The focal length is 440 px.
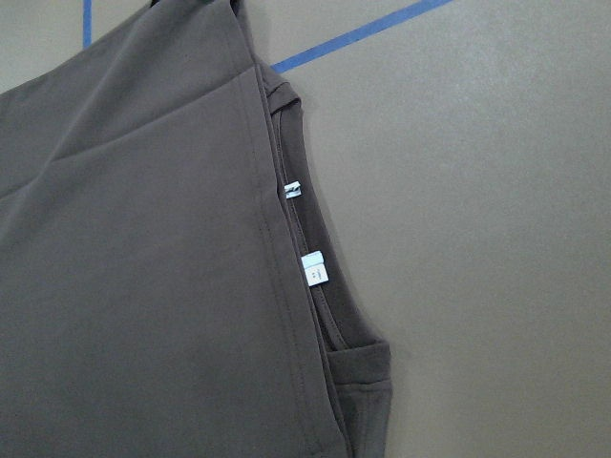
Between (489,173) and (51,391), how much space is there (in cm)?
31.7

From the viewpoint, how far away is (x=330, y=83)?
29.6cm

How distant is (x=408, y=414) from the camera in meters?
0.22

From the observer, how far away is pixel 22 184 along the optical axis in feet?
1.25

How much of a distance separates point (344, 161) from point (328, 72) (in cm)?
6.8

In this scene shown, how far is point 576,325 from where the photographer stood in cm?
20.6

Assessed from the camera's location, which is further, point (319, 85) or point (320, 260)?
point (319, 85)

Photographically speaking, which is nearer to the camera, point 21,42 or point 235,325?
point 235,325

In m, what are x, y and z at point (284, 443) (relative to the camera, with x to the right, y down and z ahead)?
(-0.012, 0.116, 0.237)

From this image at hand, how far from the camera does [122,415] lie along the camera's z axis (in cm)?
27.8

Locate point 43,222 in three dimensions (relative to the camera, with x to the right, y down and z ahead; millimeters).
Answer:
(-211, -4, 353)

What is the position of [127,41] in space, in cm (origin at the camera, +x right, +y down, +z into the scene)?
(-15.2, -15.8, 37.5)

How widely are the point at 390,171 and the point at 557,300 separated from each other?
11.0 centimetres

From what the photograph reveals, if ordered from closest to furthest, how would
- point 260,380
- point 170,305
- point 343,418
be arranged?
point 343,418
point 260,380
point 170,305

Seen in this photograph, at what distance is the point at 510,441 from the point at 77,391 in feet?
0.87

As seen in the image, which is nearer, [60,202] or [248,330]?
[248,330]

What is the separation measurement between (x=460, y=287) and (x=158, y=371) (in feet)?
0.62

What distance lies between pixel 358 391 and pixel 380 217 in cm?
9.6

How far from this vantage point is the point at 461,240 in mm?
235

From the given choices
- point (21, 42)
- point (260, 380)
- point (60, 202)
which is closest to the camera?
point (260, 380)

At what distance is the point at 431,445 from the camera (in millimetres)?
213

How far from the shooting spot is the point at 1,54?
0.46m

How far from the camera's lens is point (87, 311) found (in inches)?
12.30
